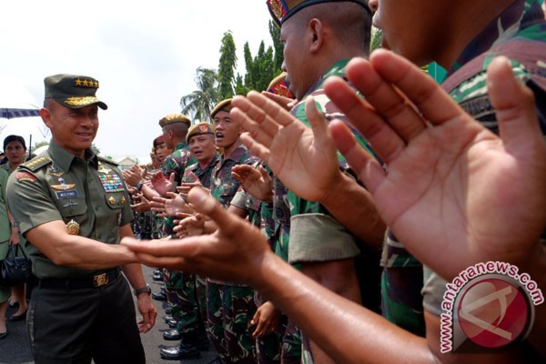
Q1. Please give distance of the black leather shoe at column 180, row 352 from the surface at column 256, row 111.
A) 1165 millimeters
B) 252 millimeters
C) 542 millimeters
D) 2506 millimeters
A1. D

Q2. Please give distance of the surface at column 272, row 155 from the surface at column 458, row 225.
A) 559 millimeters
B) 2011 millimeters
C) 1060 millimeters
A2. A

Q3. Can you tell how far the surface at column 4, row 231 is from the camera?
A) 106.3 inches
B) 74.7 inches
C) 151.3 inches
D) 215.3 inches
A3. C

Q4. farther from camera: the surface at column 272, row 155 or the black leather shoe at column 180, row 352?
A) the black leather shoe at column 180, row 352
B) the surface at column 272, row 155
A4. A

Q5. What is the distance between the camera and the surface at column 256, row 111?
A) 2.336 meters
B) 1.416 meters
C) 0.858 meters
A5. B

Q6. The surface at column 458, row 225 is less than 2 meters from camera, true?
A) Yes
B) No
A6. A

